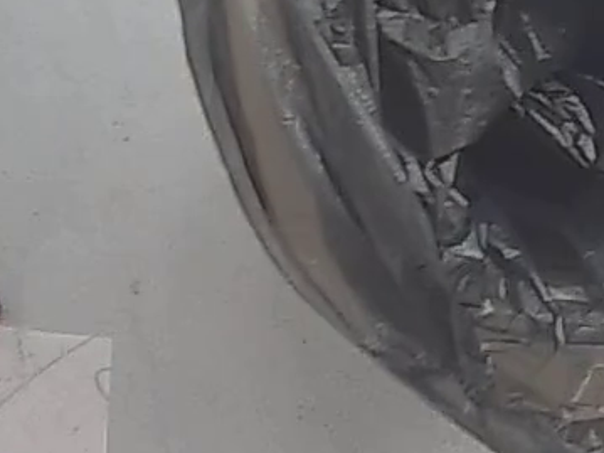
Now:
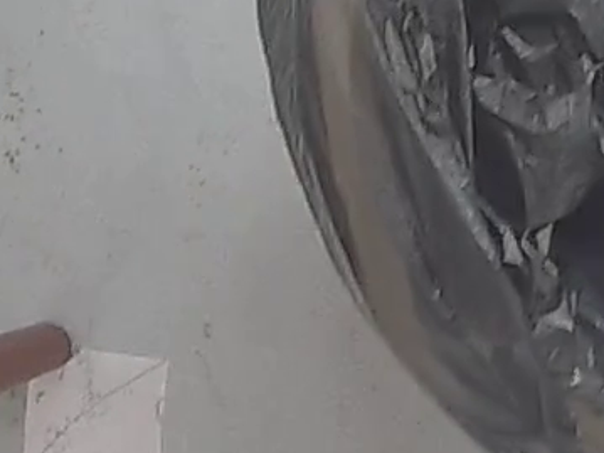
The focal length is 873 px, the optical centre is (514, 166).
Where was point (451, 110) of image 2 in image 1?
[357, 41]
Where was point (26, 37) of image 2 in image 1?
out of view
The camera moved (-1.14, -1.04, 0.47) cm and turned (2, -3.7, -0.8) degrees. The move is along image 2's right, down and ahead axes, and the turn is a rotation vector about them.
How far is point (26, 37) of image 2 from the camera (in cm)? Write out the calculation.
In image 1: out of view, so can't triangulate
Depth by eye ~ 46.1 cm
